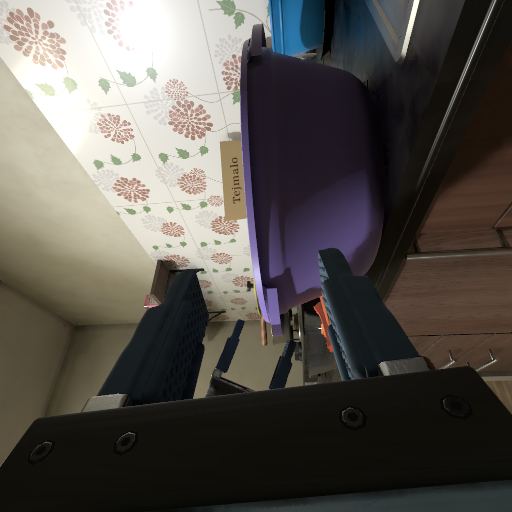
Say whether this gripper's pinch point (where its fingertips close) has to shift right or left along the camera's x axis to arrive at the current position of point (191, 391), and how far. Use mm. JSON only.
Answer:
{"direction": "left", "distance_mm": 26}

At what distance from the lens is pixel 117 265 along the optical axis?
64.34 inches

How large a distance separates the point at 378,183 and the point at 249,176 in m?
0.132

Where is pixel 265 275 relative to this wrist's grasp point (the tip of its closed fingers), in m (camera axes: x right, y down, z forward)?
(0.007, 0.005, 0.148)

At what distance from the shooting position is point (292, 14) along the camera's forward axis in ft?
1.734

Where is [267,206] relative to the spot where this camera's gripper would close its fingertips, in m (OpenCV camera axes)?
(0.008, -0.058, 0.120)

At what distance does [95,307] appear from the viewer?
2.089 meters

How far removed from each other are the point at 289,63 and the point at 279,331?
0.291 m

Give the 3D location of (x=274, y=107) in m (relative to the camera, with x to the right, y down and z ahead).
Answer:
(0.017, -0.136, 0.281)

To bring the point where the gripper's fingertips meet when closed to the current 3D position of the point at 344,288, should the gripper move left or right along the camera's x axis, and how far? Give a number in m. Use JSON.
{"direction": "right", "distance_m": 0.029}

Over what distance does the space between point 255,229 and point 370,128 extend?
6.00 inches

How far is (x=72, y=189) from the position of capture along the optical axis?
3.861ft

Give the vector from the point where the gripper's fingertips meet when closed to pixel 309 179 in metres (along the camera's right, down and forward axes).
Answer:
(0.047, -0.084, 0.127)

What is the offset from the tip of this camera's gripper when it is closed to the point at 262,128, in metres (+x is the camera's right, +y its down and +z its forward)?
(0.003, -0.127, 0.118)

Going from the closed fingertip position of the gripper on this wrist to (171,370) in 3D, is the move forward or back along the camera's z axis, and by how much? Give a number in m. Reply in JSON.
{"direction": "back", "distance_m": 0.049}

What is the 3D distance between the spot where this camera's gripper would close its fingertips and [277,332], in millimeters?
221

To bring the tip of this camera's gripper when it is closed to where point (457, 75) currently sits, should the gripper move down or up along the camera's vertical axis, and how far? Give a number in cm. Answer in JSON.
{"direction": "up", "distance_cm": 13.0}

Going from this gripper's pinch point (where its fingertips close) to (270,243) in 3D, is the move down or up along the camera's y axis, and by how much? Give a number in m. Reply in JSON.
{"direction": "up", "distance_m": 0.026}

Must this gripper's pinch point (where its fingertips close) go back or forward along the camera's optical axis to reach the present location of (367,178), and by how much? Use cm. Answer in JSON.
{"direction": "forward", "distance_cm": 14.0}

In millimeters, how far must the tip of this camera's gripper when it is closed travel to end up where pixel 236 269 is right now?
1484
